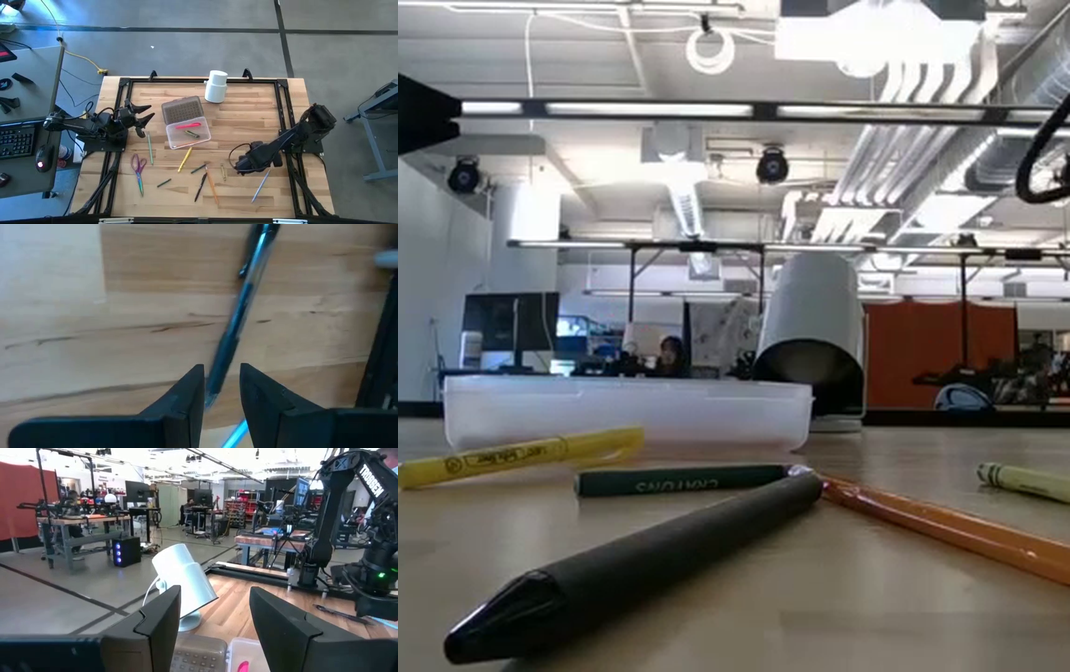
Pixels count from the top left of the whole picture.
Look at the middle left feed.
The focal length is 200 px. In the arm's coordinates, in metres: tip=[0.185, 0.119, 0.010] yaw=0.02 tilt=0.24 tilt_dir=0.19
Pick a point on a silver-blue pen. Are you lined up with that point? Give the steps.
Silver-blue pen: pixel (239, 317)
Spot straight below the gripper: (207, 349)
Offset right in the picture ≈ 0.020 m
Offset up in the picture ≈ 0.022 m
Picture right, in the arm's axes = (cos(yaw), sin(yaw)) = (cos(0.02), sin(0.02)) = (1.000, 0.020)
Picture up, in the arm's axes = (-sin(yaw), cos(yaw)) = (-0.020, 1.000)
Move = offset right × picture right + offset up × picture up = 0.020 × (1.000, 0.020) + 0.022 × (-0.020, 1.000) = (0.020, 0.022) m
Goal = tip + move = (0.185, 0.119) + (0.020, 0.022) = (0.205, 0.141) m
Distance to move = √(0.020² + 0.022²) = 0.030 m
Lined up (within 0.02 m)? 0.030 ≥ 0.02, so no
